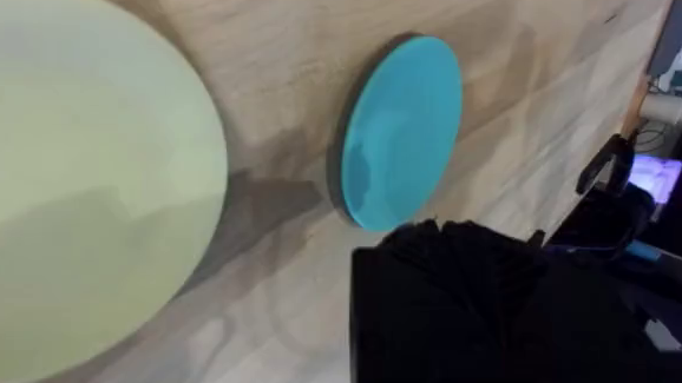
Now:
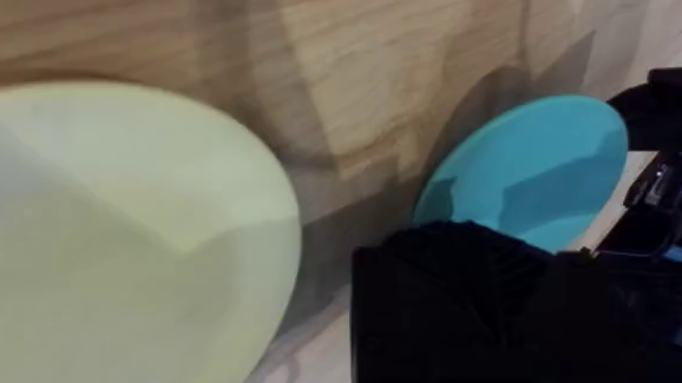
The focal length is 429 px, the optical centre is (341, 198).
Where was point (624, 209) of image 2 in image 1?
[576, 195]
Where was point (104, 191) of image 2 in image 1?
[43, 78]
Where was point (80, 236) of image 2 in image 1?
[24, 116]
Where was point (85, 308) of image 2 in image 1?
[31, 184]
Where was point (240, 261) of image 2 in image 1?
[169, 165]
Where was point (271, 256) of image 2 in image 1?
[199, 165]
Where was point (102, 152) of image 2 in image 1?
[38, 42]
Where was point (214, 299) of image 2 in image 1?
[148, 200]
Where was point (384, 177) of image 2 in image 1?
[307, 116]
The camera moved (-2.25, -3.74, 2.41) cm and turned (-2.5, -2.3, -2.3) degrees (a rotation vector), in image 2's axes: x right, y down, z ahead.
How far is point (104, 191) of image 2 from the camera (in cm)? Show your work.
Match in image 1: (43, 78)
Lens distortion: small
With the camera's turn undone = (43, 78) rotated by (2.5, 2.3, 2.3) degrees = (69, 50)
Disparity in y = 50 − 191 = -141 px
Pixels from centre = 50 − 198 = -148 px
Depth = (focal length × move down − pixels from centre × move ahead) ÷ disparity = (429 × (-3.74) − (-148) × 2.41) ÷ (-141) = (-1604.46 − (-356.68)) ÷ (-141) = -1247.78 ÷ (-141) = 8.8 cm
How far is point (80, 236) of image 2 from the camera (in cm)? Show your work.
Match in image 1: (24, 116)
Lens distortion: small
With the camera's turn undone = (24, 116) rotated by (2.5, 2.3, 2.3) degrees = (51, 87)
Disparity in y = 87 − 236 = -149 px
Pixels from centre = 87 − 198 = -111 px
Depth = (focal length × move down − pixels from centre × move ahead) ÷ disparity = (429 × (-3.74) − (-111) × 2.41) ÷ (-149) = (-1604.46 − (-267.51)) ÷ (-149) = -1336.95 ÷ (-149) = 9.0 cm
